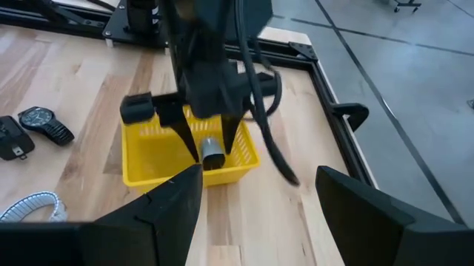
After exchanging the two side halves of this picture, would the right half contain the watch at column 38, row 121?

yes

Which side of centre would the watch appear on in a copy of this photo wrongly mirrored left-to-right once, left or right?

right

